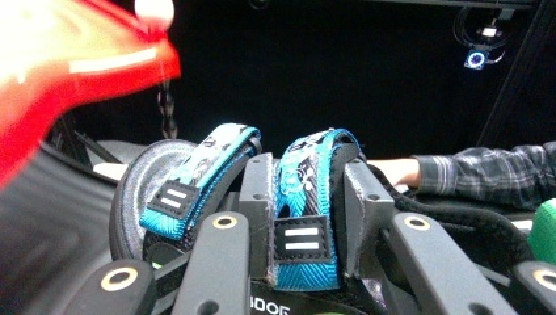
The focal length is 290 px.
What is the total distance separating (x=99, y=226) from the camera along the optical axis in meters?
0.309

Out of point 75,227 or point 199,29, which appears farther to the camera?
point 199,29

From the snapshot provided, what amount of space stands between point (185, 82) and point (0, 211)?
1282mm

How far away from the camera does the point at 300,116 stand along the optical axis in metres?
1.486

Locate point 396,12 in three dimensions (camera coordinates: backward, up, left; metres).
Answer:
(-1.180, 0.606, -0.494)

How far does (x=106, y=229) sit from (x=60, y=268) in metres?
0.056

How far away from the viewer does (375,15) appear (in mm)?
1198

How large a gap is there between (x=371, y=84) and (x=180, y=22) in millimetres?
947

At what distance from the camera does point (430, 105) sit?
1356 millimetres

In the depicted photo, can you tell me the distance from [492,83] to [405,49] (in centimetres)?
37.9

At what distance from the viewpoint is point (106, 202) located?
1.093 feet

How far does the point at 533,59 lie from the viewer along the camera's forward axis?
103.7cm

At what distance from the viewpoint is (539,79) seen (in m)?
1.064

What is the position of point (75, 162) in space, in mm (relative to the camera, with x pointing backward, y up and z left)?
(-346, -5, 249)

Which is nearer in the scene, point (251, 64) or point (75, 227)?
point (75, 227)

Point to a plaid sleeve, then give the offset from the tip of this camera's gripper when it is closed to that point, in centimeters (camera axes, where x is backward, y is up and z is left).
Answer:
(474, 175), offset (-34.9, -2.1, -31.1)

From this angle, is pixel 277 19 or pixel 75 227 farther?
pixel 277 19

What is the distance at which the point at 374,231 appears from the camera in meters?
0.076
